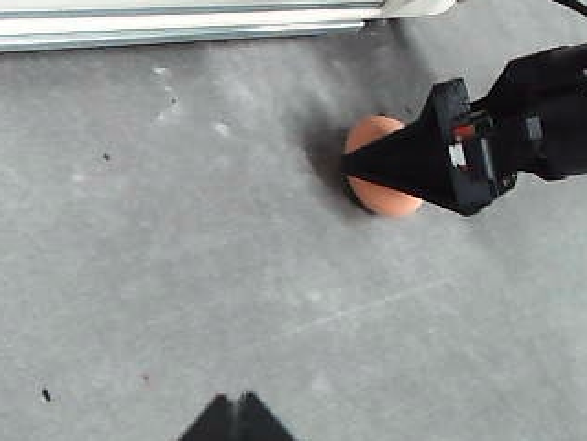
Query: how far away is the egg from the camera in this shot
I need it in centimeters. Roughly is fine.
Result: approx. 45 centimetres
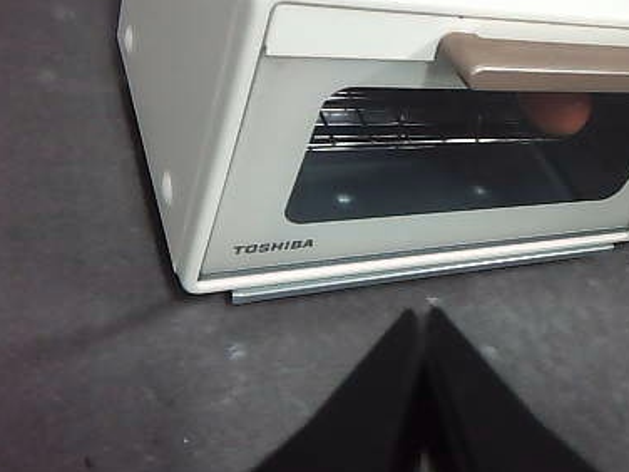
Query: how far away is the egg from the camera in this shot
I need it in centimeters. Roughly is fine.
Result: approx. 40 centimetres
